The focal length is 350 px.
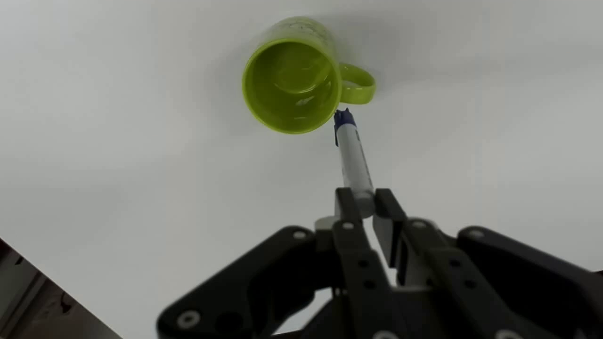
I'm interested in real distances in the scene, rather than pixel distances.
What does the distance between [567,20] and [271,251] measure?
16.31 inches

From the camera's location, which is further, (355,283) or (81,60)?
(81,60)

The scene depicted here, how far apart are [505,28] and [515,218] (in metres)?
0.280

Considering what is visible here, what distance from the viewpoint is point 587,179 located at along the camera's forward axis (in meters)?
0.464

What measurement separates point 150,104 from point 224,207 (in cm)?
17.6

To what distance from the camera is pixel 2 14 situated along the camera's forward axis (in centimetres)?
36.6

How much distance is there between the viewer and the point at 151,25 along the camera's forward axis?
0.368 m

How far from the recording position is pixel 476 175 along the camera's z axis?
46.5 centimetres

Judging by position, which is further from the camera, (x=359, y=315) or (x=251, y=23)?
(x=251, y=23)

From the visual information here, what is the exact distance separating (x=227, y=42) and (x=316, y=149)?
167mm

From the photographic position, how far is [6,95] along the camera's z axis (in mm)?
416

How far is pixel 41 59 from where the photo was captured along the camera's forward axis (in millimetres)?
391

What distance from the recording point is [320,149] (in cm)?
44.8

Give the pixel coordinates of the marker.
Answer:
(354, 153)

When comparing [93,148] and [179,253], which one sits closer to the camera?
[93,148]

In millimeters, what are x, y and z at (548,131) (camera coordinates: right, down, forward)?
(302, -49, 426)

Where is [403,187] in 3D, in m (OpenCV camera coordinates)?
(0.140, 0.023, 0.480)

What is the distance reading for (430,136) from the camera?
433 millimetres
